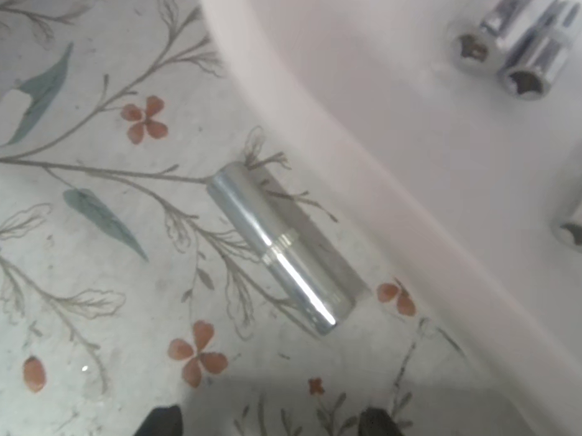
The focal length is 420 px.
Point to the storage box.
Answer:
(321, 141)

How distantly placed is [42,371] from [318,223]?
0.083 metres

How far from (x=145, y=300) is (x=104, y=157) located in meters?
0.041

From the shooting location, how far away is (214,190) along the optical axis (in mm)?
116

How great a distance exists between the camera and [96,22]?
0.128 m

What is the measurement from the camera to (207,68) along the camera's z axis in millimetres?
126

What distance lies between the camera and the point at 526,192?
11.8cm

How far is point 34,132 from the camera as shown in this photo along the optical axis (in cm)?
12.1

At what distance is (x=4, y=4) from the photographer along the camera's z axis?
5.05 inches

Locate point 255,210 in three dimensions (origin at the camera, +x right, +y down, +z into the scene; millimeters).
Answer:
(-10, -2, 115)

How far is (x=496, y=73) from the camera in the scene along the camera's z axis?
11.8cm

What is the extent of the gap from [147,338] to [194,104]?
6.4 cm

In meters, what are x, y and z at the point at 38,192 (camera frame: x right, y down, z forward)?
(-0.074, -0.007, 0.118)

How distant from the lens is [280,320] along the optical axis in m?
0.114
